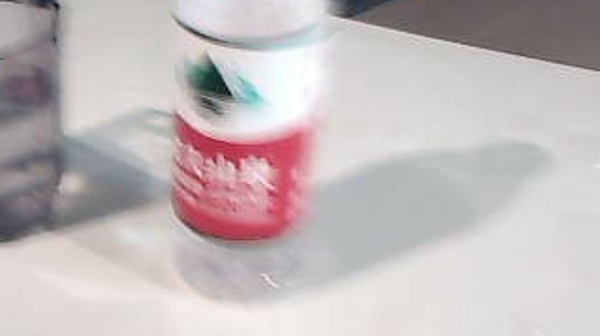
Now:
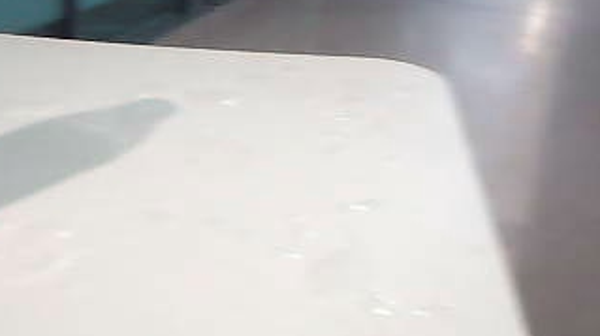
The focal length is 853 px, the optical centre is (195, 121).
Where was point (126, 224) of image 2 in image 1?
[489, 330]
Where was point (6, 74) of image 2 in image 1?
[363, 82]
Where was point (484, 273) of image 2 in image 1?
out of view
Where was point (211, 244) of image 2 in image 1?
out of view
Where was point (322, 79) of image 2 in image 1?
out of view
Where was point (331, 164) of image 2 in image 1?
out of view
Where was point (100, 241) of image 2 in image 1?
out of view
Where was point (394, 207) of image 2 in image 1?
out of view
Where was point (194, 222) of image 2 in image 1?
out of view
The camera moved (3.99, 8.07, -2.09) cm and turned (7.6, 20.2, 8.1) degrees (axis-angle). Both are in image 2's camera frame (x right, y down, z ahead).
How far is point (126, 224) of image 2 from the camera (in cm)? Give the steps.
In image 1: (489, 330)
Lens distortion: small
With the camera's turn undone = (489, 330) rotated by (-7.6, -20.2, -8.1) degrees = (216, 416)
Shift in y = 416 − 224 = 192 px
Pixels from centre = 416 − 121 = 295 px
Depth = (focal length × move down − pixels from centre × move ahead) ÷ shift = (853 × 8.07 − 295 × (-2.09)) ÷ 192 = (6883.71 − (-616.55)) ÷ 192 = 7500.26 ÷ 192 = 39.1 cm
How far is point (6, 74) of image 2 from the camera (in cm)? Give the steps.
In image 1: (363, 82)
Lens distortion: small
With the camera's turn undone = (363, 82) rotated by (-7.6, -20.2, -8.1) degrees = (61, 194)
Shift in y = 194 − 74 = 120 px
Pixels from centre = 194 − 121 = 73 px
Depth = (focal length × move down − pixels from centre × move ahead) ÷ shift = (853 × 8.07 − 73 × (-2.09)) ÷ 120 = (6883.71 − (-152.57)) ÷ 120 = 7036.28 ÷ 120 = 58.6 cm
